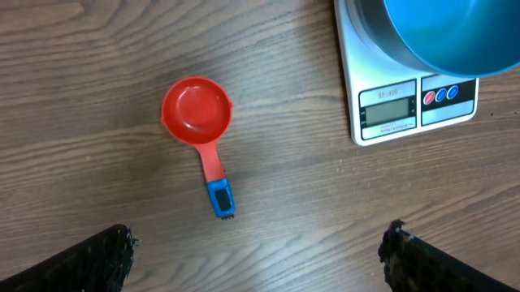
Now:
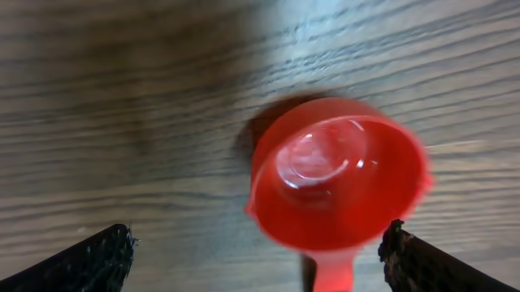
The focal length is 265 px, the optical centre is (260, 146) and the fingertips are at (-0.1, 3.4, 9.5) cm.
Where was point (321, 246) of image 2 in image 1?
[201, 141]
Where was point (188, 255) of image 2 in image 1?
[143, 171]
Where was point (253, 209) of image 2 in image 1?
[164, 119]
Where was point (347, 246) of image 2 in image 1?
[213, 139]
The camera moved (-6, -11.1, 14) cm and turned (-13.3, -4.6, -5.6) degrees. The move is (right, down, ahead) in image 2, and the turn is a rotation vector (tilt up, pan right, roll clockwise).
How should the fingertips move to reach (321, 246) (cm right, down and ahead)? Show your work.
Same point in image 1: (201, 141)
Lens distortion: small
Without the rotation = (201, 141) rotated by (13.3, 4.6, 5.6) degrees = (225, 74)
Shift in y = 74 - 246 = -172 px
Pixels from centre = 74 - 146 = -72 px
Depth = (focal length * move down - pixels from centre * move ahead) / shift = (265 * (-11.1) - (-72) * 14) / (-172) = (-2941.5 - (-1008)) / (-172) = -1933.5 / (-172) = 11.2 cm
Right of the camera = (x - centre x) * depth / focal length = (321 - 260) * 11.2 / 265 = 2.6 cm
Down from the camera = (y - centre y) * depth / focal length = (246 - 146) * 11.2 / 265 = 4.2 cm
From the fingertips = (right, down, depth) - fingertips = (2.6, 4.2, 11.2) - (-0.1, 3.4, 9.5) = (2.7, 0.8, 1.7) cm
Would the fingertips close on that exact spot? maybe
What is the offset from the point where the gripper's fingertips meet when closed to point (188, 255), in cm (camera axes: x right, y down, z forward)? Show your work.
Same point in image 1: (143, 171)
Lens distortion: small
Without the rotation = (143, 171) rotated by (13.3, 4.6, 5.6) degrees = (168, 99)
Shift in y = 99 - 255 = -156 px
Pixels from centre = 99 - 146 = -47 px
Depth = (focal length * move down - pixels from centre * move ahead) / shift = (265 * (-11.1) - (-47) * 14) / (-156) = (-2941.5 - (-658)) / (-156) = -2283.5 / (-156) = 14.6 cm
Right of the camera = (x - centre x) * depth / focal length = (188 - 260) * 14.6 / 265 = -4.0 cm
Down from the camera = (y - centre y) * depth / focal length = (255 - 146) * 14.6 / 265 = 6.0 cm
From the fingertips = (right, down, depth) - fingertips = (-4.0, 6.0, 14.6) - (-0.1, 3.4, 9.5) = (-3.9, 2.6, 5.1) cm
Would the fingertips close on that exact spot? no
